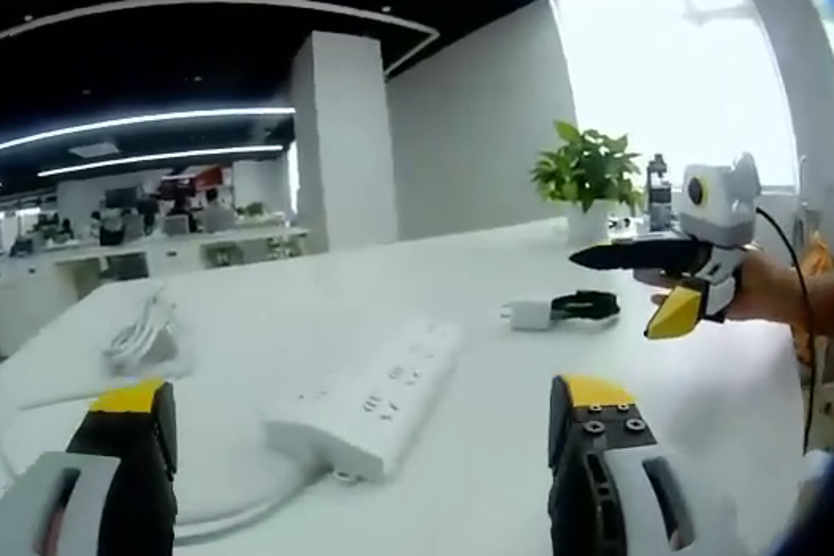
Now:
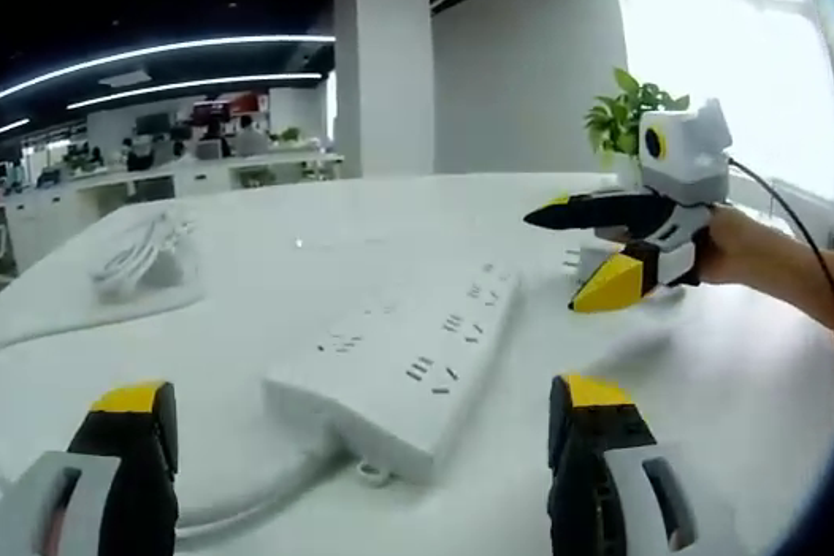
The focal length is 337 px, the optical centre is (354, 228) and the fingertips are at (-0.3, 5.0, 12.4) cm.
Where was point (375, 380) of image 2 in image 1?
[343, 413]
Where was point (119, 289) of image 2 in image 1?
[125, 363]
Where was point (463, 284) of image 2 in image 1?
[409, 343]
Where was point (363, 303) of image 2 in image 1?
[333, 363]
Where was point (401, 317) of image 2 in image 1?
[362, 372]
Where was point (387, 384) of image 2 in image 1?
[355, 415]
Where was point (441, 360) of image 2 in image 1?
[390, 398]
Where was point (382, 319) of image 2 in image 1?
[348, 373]
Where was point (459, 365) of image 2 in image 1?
[405, 402]
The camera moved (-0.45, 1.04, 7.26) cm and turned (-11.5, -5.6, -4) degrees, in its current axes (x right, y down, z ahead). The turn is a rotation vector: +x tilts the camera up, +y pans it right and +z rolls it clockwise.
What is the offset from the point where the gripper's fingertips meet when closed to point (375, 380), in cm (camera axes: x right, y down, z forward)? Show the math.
In image 1: (343, 413)
Lens distortion: too large to triangulate
Depth by eye ≈ 13.5 cm
Right of the camera ≈ 0.9 cm
Down from the camera ≈ 6.6 cm
From the fingertips = (right, down, depth) − fingertips = (0.9, 6.6, 13.5) − (-0.3, 5.0, 12.4) = (1.2, 1.6, 1.1) cm
If I closed now, would that point be between the fingertips? maybe
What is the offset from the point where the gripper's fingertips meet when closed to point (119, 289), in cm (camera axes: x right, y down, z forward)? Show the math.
In image 1: (125, 363)
Lens distortion: too large to triangulate
Depth by eye ≈ 25.3 cm
Right of the camera ≈ -21.8 cm
Down from the camera ≈ 5.7 cm
From the fingertips = (right, down, depth) − fingertips = (-21.8, 5.7, 25.3) − (-0.3, 5.0, 12.4) = (-21.5, 0.7, 12.9) cm
If I closed now, would that point be between the fingertips? no
